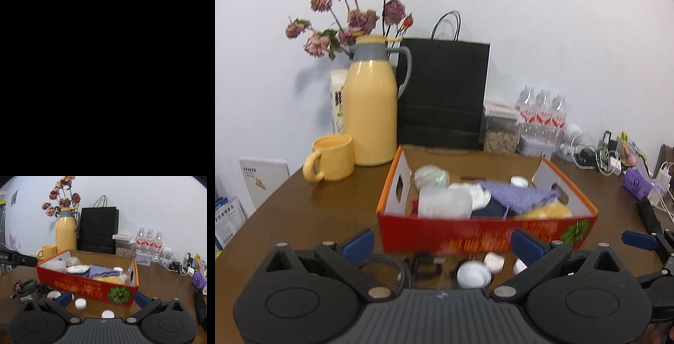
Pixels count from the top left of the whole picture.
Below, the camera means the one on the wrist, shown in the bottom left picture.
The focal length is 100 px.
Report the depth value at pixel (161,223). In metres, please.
approximately 0.514 m
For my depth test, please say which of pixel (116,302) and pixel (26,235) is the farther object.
pixel (26,235)
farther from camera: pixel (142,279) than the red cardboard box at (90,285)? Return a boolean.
true
